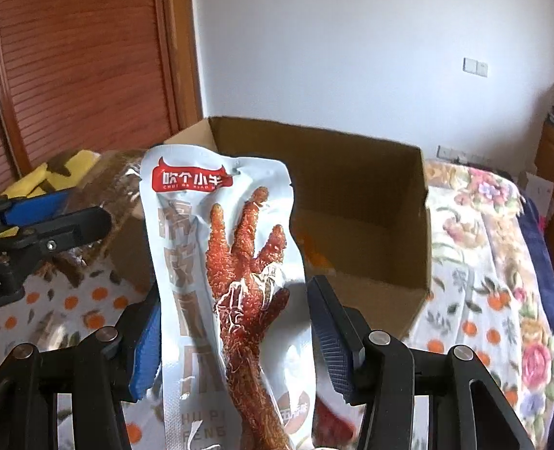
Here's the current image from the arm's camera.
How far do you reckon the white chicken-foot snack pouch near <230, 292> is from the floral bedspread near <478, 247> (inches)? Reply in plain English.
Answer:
Just about 35.2 inches.
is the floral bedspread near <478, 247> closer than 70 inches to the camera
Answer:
yes
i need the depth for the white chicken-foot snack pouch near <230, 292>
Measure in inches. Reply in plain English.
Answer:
4.2 inches from the camera.
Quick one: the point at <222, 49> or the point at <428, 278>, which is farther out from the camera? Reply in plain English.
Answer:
The point at <222, 49> lies farther out.
